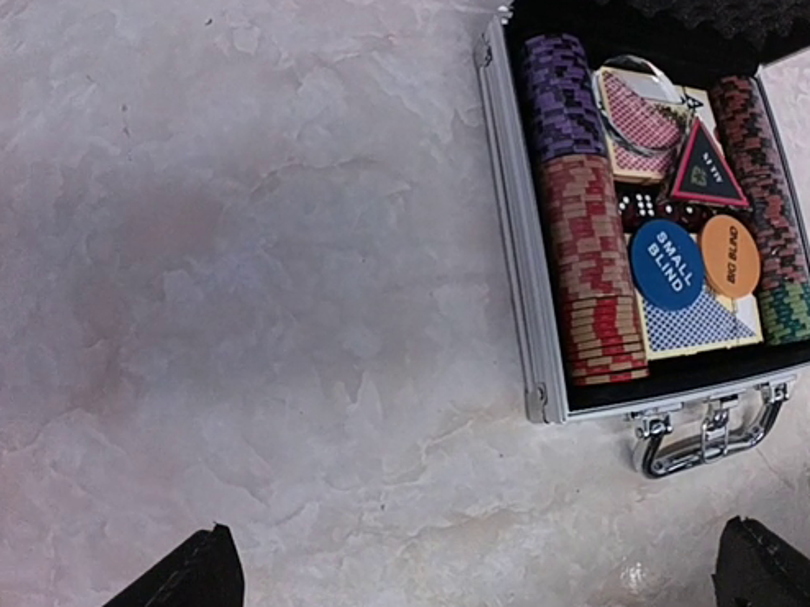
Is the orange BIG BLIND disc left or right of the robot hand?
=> It's right for the orange BIG BLIND disc.
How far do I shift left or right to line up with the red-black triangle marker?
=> It's 0.132 metres to the right.
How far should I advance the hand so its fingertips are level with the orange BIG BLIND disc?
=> 0.218 metres along the approach axis.
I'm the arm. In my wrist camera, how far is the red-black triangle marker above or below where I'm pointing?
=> Target offset 0.003 metres up.
